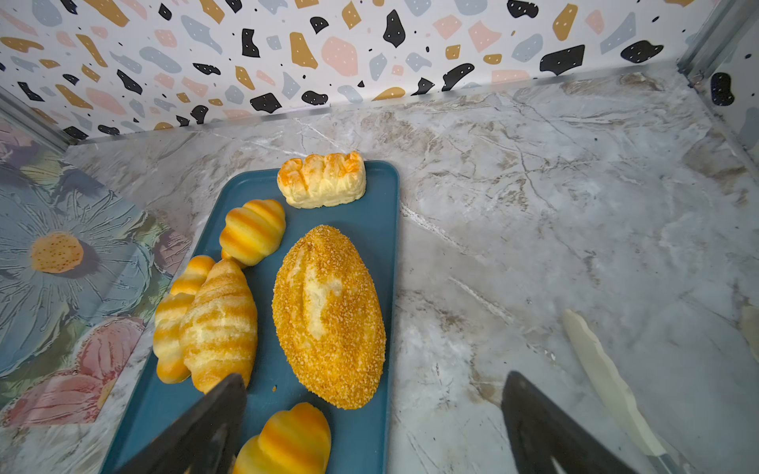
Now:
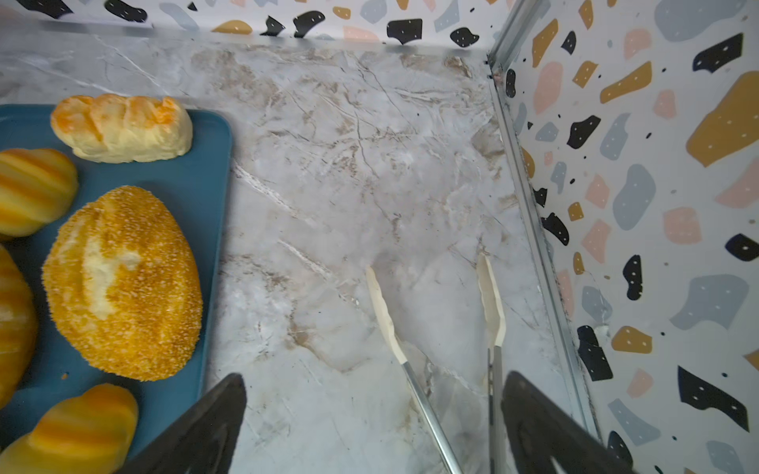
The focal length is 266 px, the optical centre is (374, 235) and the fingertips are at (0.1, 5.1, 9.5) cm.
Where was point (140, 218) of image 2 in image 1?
[339, 250]
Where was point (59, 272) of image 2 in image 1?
[290, 293]
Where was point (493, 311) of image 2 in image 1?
out of view
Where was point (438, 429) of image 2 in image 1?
out of view
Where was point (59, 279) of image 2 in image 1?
[290, 299]
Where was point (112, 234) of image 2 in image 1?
[323, 263]
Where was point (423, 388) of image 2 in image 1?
out of view
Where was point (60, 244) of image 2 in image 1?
[289, 270]
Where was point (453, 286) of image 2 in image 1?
[703, 351]
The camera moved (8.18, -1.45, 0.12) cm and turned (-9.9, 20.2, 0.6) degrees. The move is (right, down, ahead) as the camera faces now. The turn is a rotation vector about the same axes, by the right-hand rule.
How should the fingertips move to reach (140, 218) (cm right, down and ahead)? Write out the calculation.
Match in image 1: (339, 250)
Lens distortion: small
Without the rotation = (339, 250) rotated by (9.9, -20.2, -0.6) degrees = (234, 203)
Disparity in x = 234 - 140 = 94 px
Pixels from centre = 234 - 374 = -140 px
Depth = (focal length * move right - pixels from centre * move ahead) / disparity = (266 * 8.18 - (-140) * 0.12) / 94 = (2175.88 - (-16.8)) / 94 = 2192.68 / 94 = 23.3 cm
Right of the camera = (x - centre x) * depth / focal length = (140 - 374) * 23.3 / 266 = -20.5 cm
Down from the camera = (y - centre y) * depth / focal length = (218 - 235) * 23.3 / 266 = -1.5 cm
Offset = (right, down, depth) - fingertips = (-20.5, -1.5, 23.3) - (0.1, 5.1, 9.5) = (-20.6, -6.6, 13.8) cm
Between the fingers? no
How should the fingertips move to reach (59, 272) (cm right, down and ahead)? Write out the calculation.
Match in image 1: (290, 293)
Lens distortion: small
Without the rotation = (290, 293) rotated by (9.9, -20.2, -0.6) degrees = (173, 254)
Disparity in x = 173 - 59 = 114 px
Pixels from centre = 173 - 374 = -201 px
Depth = (focal length * move right - pixels from centre * move ahead) / disparity = (266 * 8.18 - (-201) * 0.12) / 114 = (2175.88 - (-24.12)) / 114 = 2200 / 114 = 19.3 cm
Right of the camera ~ -22.9 cm
Down from the camera ~ 2.5 cm
Offset = (right, down, depth) - fingertips = (-22.9, 2.5, 19.3) - (0.1, 5.1, 9.5) = (-23.0, -2.6, 9.8) cm
Between the fingers? no
